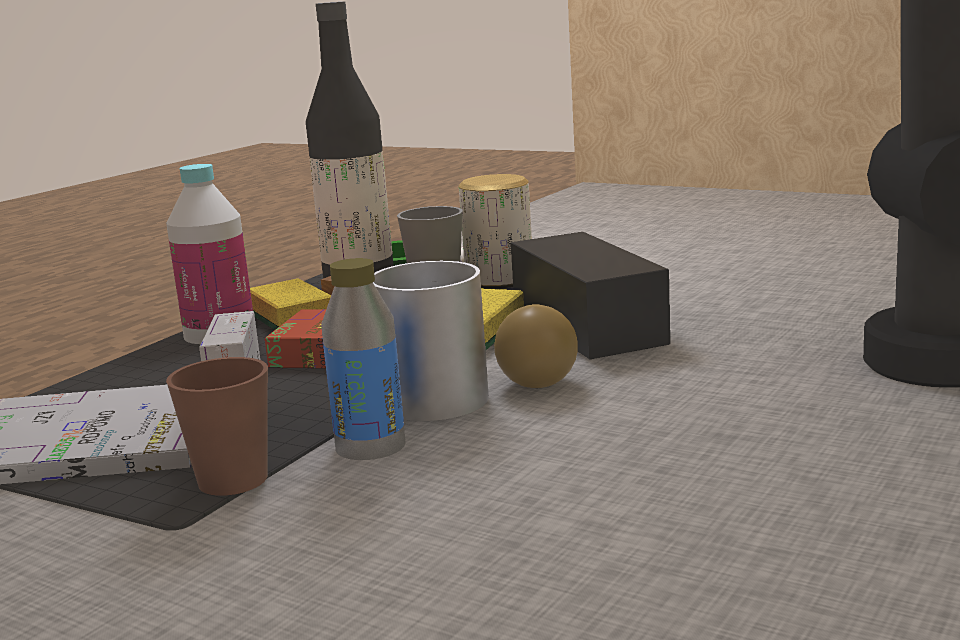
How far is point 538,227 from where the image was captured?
1467mm

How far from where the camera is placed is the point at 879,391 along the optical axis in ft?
2.778

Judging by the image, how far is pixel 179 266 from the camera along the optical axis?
1053 mm

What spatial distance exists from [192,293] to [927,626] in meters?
0.724

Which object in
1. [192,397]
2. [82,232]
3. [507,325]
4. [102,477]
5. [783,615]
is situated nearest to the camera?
[783,615]

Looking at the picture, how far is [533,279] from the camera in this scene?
3.432 feet

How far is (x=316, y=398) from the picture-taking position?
90.8 centimetres

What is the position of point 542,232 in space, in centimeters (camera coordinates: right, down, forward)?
(8.0, -11.2, 143.7)

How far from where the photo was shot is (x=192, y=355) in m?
1.038

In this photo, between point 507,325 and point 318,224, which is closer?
point 507,325

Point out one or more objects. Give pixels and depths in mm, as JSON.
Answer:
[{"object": "sponge", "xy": [286, 301], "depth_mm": 1089}]

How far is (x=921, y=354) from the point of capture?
33.12 inches

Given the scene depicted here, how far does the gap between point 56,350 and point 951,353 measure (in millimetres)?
2813

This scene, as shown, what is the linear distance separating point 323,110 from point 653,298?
396mm

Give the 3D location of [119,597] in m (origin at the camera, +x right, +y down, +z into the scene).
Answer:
(-0.203, 0.156, 0.632)

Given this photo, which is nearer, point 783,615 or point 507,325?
point 783,615

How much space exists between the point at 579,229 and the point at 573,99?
0.360 metres

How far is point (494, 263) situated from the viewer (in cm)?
117.4
